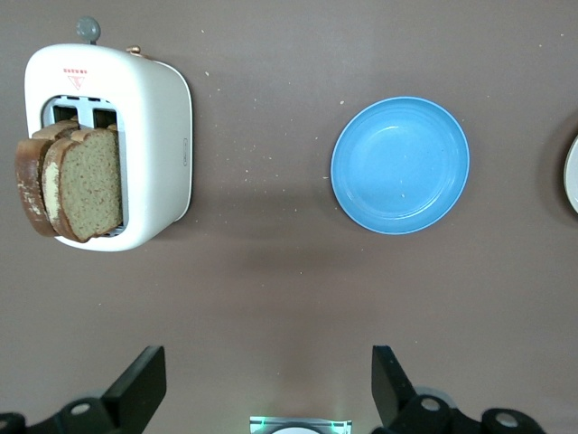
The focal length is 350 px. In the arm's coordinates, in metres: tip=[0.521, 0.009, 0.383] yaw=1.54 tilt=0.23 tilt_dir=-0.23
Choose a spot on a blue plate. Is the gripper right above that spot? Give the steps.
Blue plate: at (400, 162)
Going straight down, the gripper lands at: (295, 183)
Offset right in the image ≈ 0.155 m
Offset up in the image ≈ 0.030 m
Image right, in the arm's axes = (cos(yaw), sin(yaw)) = (cos(1.54), sin(1.54)) = (0.031, 1.000)
Image up, in the arm's axes = (-sin(yaw), cos(yaw)) = (-1.000, 0.031)
Move = offset right × image right + offset up × image up = 0.155 × (0.031, 1.000) + 0.030 × (-1.000, 0.031) = (-0.025, 0.156) m
Goal = tip + move = (0.521, 0.009) + (-0.025, 0.156) = (0.496, 0.165) m
Distance to move = √((-0.025)² + 0.156²) = 0.158 m
Lined up (within 0.02 m)? 0.158 ≥ 0.02, so no
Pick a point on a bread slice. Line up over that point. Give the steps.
Bread slice: at (81, 172)
Going straight down, the gripper lands at: (295, 183)
Offset right in the image ≈ -0.198 m
Offset up in the image ≈ 0.057 m
Image right, in the arm's axes = (cos(yaw), sin(yaw)) = (cos(1.54), sin(1.54)) = (0.031, 1.000)
Image up, in the arm's axes = (-sin(yaw), cos(yaw)) = (-1.000, 0.031)
Move = offset right × image right + offset up × image up = -0.198 × (0.031, 1.000) + 0.057 × (-1.000, 0.031) = (-0.063, -0.196) m
Goal = tip + move = (0.521, 0.009) + (-0.063, -0.196) = (0.458, -0.187) m
Distance to move = √((-0.063)² + (-0.196)²) = 0.206 m
Lined up already (within 0.02 m)? 0.206 ≥ 0.02, so no
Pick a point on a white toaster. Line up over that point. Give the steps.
White toaster: at (103, 85)
Going straight down, the gripper lands at: (295, 183)
Offset right in the image ≈ -0.185 m
Offset up in the image ≈ 0.136 m
Image right, in the arm's axes = (cos(yaw), sin(yaw)) = (cos(1.54), sin(1.54)) = (0.031, 1.000)
Image up, in the arm's axes = (-sin(yaw), cos(yaw)) = (-1.000, 0.031)
Move = offset right × image right + offset up × image up = -0.185 × (0.031, 1.000) + 0.136 × (-1.000, 0.031) = (-0.142, -0.181) m
Goal = tip + move = (0.521, 0.009) + (-0.142, -0.181) = (0.379, -0.172) m
Distance to move = √((-0.142)² + (-0.181)²) = 0.230 m
Lined up already (within 0.02 m)? 0.230 ≥ 0.02, so no
